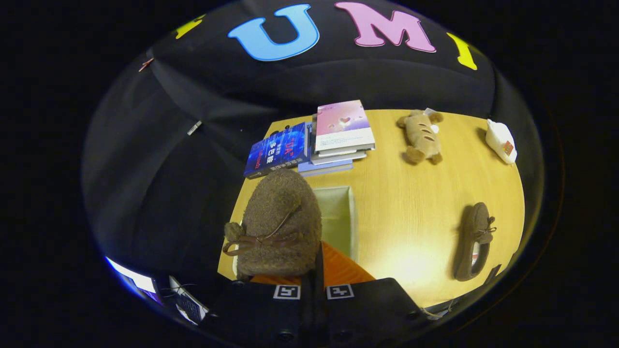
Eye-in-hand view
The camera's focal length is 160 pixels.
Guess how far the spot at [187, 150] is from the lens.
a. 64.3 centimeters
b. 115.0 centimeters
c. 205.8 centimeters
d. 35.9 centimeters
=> a
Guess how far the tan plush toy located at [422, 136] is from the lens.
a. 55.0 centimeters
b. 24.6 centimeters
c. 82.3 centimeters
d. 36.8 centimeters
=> d
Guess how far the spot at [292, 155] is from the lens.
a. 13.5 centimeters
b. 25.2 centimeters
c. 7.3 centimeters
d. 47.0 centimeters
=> d
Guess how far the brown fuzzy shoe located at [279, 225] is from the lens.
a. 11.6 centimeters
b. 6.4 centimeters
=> a
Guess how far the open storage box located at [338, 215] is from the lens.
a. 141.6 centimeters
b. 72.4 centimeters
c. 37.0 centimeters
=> c
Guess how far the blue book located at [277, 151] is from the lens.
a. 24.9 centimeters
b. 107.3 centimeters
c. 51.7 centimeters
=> c
